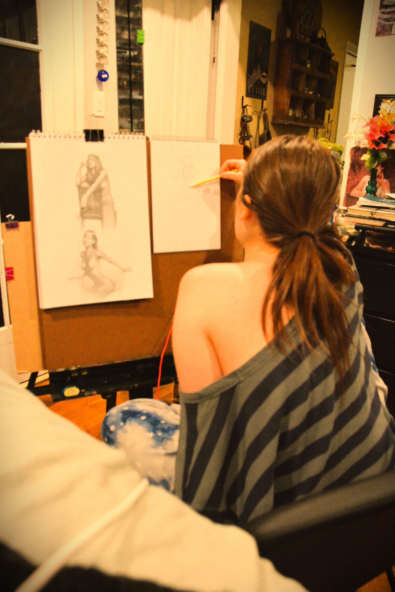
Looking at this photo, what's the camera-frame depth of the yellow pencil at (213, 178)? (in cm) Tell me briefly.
I'd say 158 cm.
